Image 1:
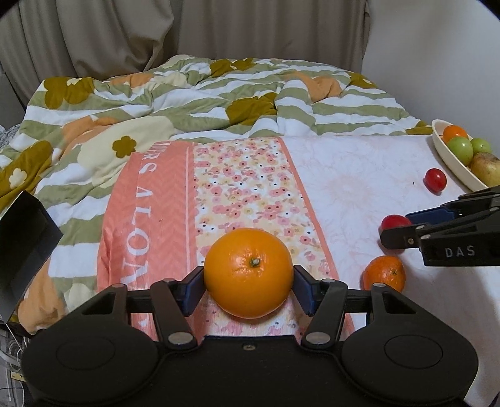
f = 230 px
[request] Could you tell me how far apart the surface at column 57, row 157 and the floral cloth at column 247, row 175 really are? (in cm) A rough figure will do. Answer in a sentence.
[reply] It's about 69 cm.
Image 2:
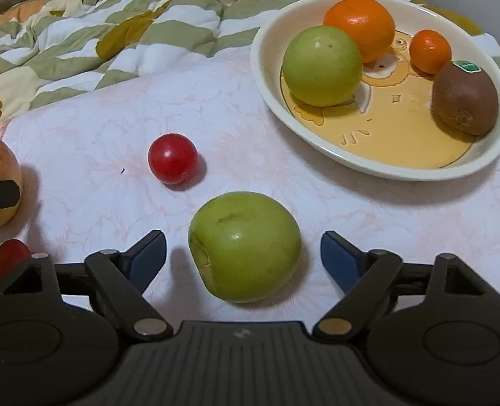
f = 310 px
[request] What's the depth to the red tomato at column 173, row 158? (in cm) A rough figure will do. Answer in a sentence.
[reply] The red tomato at column 173, row 158 sits about 18 cm away.
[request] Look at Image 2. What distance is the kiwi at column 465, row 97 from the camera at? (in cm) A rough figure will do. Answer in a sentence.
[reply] The camera is 16 cm from the kiwi at column 465, row 97.
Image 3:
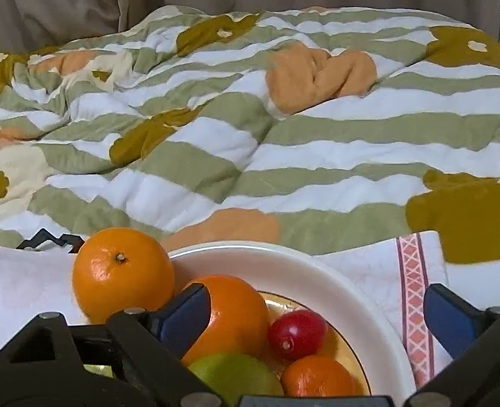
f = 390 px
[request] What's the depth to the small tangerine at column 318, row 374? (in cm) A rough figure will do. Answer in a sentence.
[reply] It's about 17 cm away.
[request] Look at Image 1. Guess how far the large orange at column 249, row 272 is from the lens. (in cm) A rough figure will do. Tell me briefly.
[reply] Looks like 12 cm.
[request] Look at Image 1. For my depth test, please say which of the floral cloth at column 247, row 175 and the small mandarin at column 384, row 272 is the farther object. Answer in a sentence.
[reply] The floral cloth is farther.
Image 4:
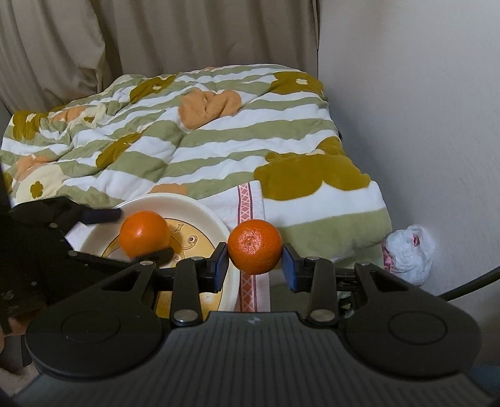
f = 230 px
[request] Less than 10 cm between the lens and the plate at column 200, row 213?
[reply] nope
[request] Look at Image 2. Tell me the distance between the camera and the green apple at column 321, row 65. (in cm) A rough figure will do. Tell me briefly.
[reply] 17 cm or so.
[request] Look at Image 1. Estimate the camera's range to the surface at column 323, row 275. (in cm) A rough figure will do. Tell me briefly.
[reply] Close to 18 cm.
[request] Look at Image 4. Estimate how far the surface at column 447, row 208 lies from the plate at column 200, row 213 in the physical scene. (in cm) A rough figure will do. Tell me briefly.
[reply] Best guess: 52 cm.
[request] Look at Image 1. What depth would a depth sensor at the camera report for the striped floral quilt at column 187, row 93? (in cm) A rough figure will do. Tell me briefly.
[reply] 68 cm.
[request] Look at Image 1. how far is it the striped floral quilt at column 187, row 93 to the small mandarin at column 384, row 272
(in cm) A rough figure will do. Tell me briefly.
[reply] roughly 77 cm
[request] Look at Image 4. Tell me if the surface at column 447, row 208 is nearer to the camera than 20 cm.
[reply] nope
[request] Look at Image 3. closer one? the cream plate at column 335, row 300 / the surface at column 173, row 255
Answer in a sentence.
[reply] The cream plate at column 335, row 300 is closer to the camera.
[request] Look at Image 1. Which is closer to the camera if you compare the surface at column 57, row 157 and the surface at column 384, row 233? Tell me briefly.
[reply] Closer: the surface at column 384, row 233
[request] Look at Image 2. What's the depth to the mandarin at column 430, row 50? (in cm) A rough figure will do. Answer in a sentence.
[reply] Its depth is about 19 cm.
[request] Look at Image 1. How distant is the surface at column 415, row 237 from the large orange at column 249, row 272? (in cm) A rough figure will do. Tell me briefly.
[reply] Somewhere around 13 cm.
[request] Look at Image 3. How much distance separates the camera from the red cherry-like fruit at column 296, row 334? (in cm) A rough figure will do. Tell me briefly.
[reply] Maybe 19 cm.
